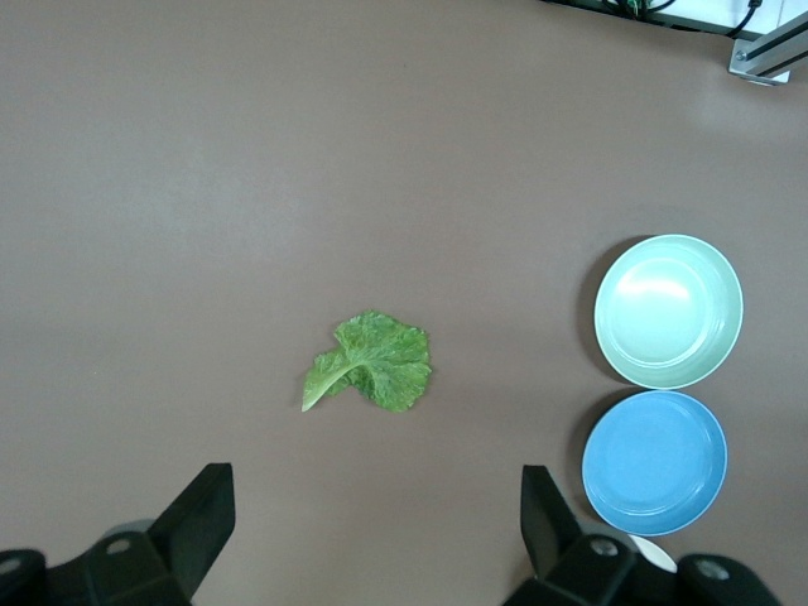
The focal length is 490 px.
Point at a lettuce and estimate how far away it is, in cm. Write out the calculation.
Pixel: (380, 359)
Endpoints: (314, 361), (428, 361)
Apparent span = 428 - 314 = 114 px
True span ~ 14.3 cm
Depth = focal length * true span / apparent span = 490 * 14.3 / 114 = 61.5 cm
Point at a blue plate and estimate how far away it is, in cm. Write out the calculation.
Pixel: (654, 455)
Endpoints: (583, 463), (726, 463)
Apparent span = 726 - 583 = 143 px
True span ~ 19.8 cm
Depth = focal length * true span / apparent span = 490 * 19.8 / 143 = 67.8 cm
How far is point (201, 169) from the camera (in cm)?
58.4
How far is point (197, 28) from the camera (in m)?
0.568
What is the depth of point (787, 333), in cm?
66.2
